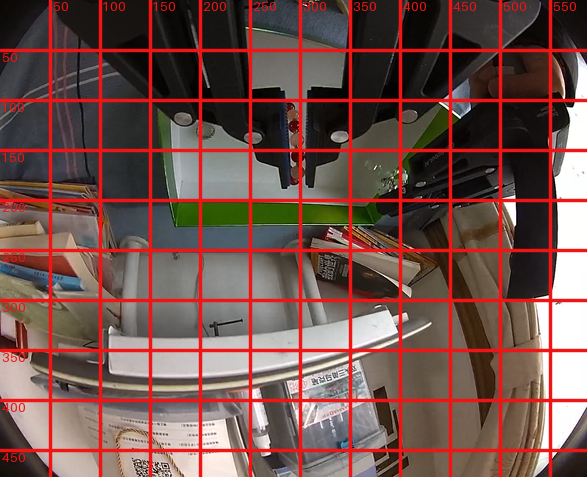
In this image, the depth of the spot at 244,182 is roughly 27.6cm.
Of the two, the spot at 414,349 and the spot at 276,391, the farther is the spot at 414,349.
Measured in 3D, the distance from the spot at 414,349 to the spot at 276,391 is 45.7cm.
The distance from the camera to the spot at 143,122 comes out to 17.3cm.
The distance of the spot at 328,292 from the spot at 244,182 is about 35.5cm.
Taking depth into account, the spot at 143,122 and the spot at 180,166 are 7.2cm apart.
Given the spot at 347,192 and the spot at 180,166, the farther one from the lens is the spot at 347,192.
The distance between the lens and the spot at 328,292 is 53.0cm.
